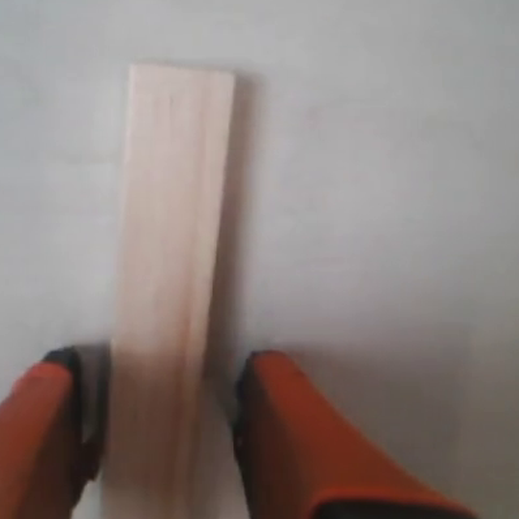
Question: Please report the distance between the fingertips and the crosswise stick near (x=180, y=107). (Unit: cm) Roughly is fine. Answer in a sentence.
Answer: From the end effector fingertips to the crosswise stick it is 5 cm.

